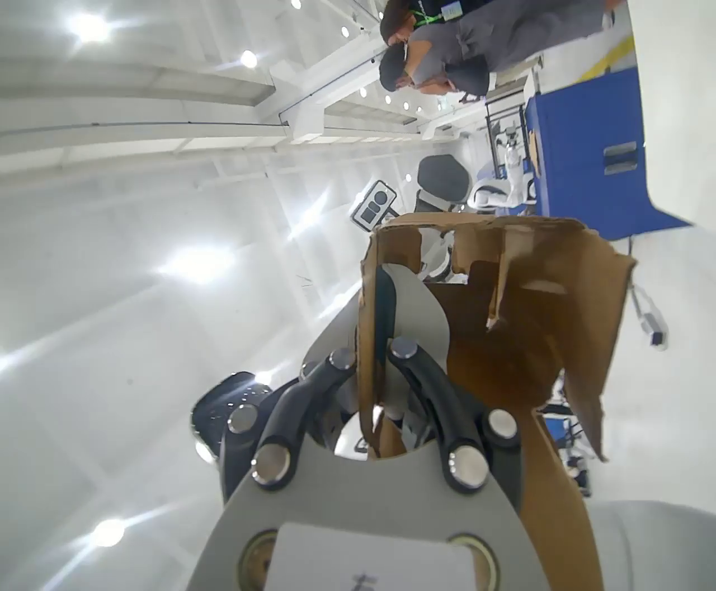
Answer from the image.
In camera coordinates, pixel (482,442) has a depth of 6.8cm.
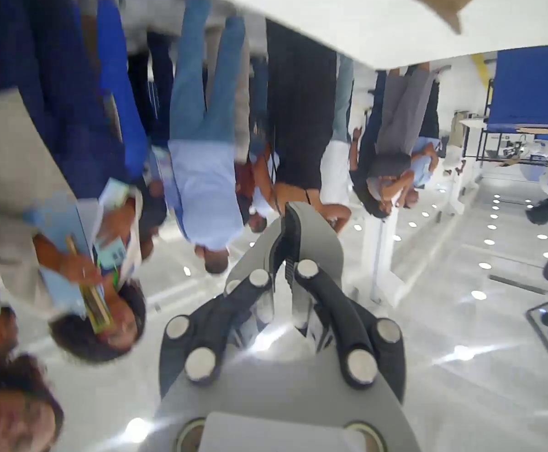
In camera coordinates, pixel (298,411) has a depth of 5.2cm.
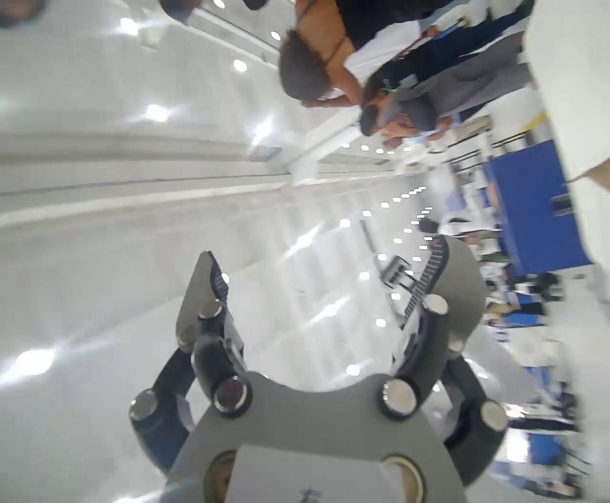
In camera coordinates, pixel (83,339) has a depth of 265.2cm.
